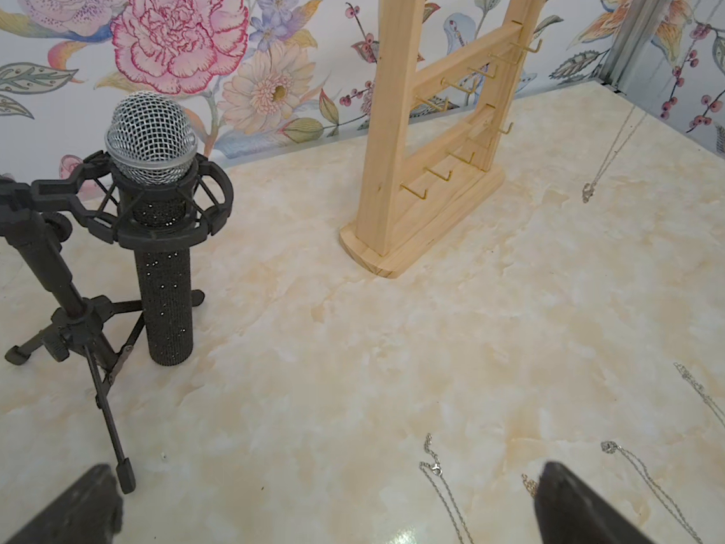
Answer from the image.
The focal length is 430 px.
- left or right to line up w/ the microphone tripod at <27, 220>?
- Confirmed: left.
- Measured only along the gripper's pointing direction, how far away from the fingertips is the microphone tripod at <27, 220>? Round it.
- Approximately 16 cm.
